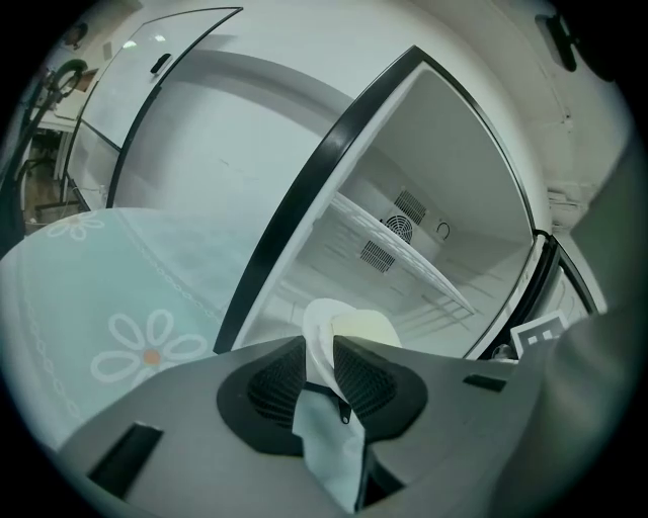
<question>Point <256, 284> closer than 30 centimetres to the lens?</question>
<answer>Yes</answer>
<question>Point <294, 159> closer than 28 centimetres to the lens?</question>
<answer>No</answer>
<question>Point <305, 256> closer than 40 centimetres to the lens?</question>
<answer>Yes</answer>
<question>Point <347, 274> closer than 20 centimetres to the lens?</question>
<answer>No</answer>
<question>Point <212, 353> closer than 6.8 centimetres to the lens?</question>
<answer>No</answer>
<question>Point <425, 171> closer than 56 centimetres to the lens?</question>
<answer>Yes</answer>
